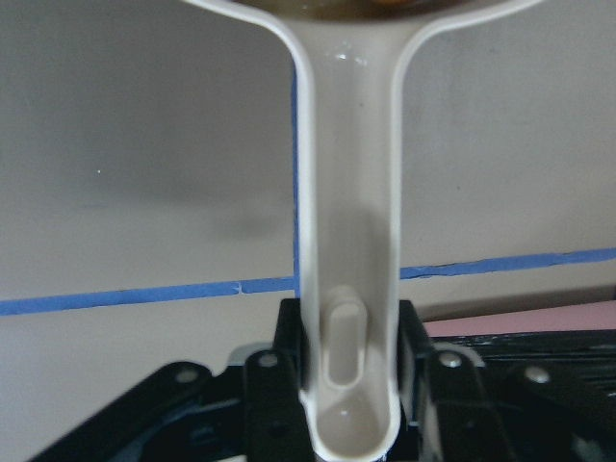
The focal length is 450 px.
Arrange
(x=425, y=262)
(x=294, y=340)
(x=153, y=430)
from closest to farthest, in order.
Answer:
(x=153, y=430)
(x=294, y=340)
(x=425, y=262)

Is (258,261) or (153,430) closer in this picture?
(153,430)

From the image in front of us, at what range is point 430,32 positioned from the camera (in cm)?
13.4

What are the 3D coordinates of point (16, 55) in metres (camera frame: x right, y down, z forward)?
(-0.138, -0.080, 0.207)

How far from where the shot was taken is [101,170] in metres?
0.23

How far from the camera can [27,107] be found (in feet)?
0.71

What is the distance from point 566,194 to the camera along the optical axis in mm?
288

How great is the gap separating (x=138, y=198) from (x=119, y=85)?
0.191 ft

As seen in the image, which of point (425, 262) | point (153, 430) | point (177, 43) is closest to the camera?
point (153, 430)

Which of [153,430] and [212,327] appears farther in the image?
[212,327]

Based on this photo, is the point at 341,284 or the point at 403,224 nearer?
the point at 341,284

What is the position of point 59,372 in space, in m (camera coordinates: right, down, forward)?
(-0.155, 0.087, 0.272)

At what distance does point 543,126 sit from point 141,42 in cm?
22.6

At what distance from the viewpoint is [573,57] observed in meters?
0.26

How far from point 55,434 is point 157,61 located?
24.2cm

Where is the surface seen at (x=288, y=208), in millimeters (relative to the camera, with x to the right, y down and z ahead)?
(-16, -12, 259)

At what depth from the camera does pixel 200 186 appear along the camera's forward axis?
0.805 feet

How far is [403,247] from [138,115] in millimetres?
169

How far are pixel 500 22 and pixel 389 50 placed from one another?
14.3 cm

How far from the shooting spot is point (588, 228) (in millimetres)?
301

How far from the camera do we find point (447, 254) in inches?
11.37

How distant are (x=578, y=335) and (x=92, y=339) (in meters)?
0.30

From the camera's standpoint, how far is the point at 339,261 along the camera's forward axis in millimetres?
147
